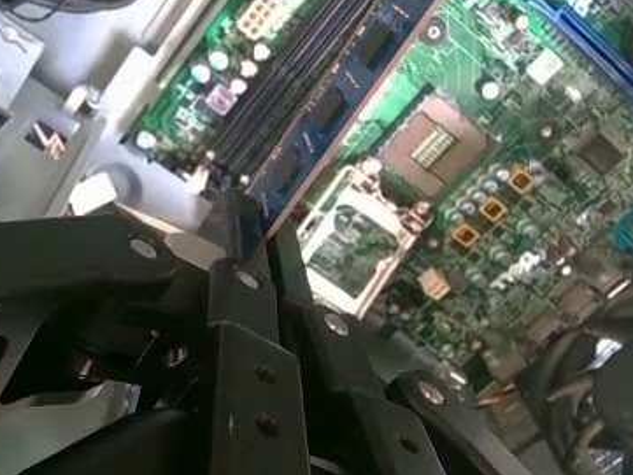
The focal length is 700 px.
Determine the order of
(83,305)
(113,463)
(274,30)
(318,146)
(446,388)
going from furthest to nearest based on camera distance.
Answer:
(274,30) > (318,146) > (446,388) > (83,305) > (113,463)

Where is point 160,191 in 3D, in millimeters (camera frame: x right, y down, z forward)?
(-80, -23, 349)

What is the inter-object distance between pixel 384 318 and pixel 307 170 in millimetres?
249

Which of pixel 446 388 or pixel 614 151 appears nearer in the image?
pixel 446 388

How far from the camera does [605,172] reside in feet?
1.178

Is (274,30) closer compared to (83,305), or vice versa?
(83,305)

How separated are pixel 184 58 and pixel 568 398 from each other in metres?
0.230

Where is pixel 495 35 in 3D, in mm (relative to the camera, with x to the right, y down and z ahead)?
(78, -90, 323)

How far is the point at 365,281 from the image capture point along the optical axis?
14.30 inches

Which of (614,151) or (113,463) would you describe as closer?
(113,463)

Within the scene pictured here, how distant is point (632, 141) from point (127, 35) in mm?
246

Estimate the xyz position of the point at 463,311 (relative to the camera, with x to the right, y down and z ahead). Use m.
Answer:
(0.079, 0.040, 0.391)

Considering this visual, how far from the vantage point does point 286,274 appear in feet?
0.446

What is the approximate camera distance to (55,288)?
0.088 meters

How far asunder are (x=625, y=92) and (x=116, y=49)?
237 millimetres

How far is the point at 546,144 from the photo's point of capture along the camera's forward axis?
1.150ft

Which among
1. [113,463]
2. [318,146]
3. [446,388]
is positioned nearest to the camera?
[113,463]

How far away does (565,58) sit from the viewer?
0.332 m

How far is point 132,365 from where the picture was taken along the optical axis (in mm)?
107

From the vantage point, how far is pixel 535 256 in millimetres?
380

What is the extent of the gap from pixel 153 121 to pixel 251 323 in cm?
23.7

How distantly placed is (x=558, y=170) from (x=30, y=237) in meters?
0.308

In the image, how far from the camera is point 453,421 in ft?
0.369
